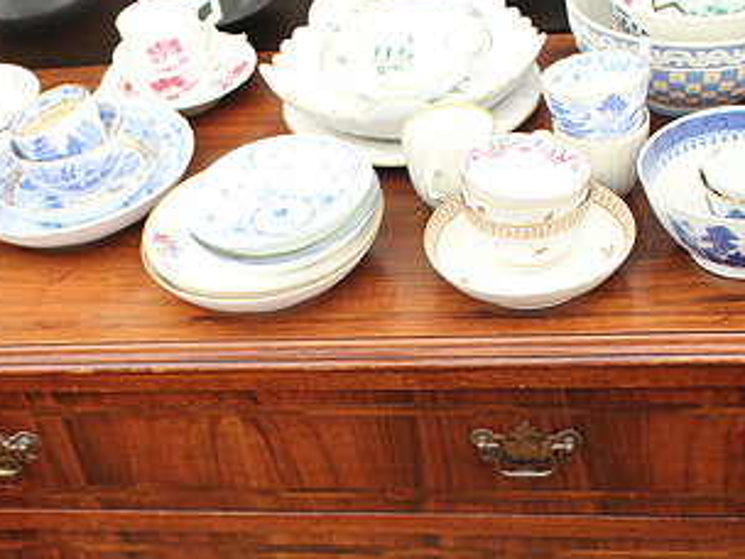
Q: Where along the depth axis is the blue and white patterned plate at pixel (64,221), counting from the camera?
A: 1.56 m
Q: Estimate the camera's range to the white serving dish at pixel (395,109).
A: 1.56 m
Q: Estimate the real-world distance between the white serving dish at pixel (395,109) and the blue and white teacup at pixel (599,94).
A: 0.17 m
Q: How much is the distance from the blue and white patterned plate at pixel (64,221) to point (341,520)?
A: 0.33 m
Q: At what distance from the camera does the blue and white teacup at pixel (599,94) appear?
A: 1.48 m
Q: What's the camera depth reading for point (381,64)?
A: 1.58 m
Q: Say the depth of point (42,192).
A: 1.57 m
